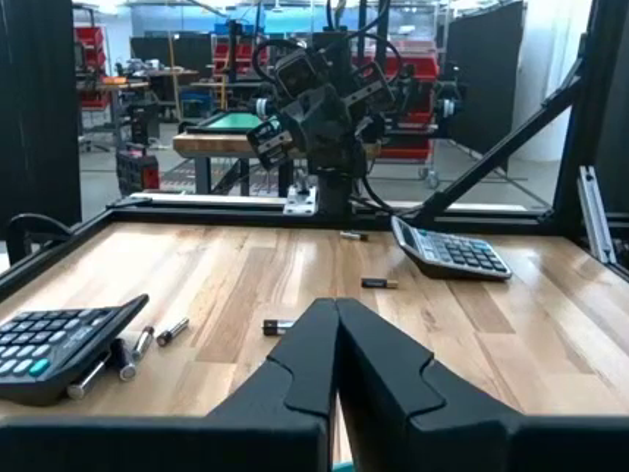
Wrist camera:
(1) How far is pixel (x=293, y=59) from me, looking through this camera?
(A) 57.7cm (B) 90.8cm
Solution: (A)
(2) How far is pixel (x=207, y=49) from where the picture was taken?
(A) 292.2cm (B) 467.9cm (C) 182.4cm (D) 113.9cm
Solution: (B)
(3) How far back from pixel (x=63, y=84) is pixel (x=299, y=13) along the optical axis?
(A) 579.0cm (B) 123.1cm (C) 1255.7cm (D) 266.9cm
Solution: (B)
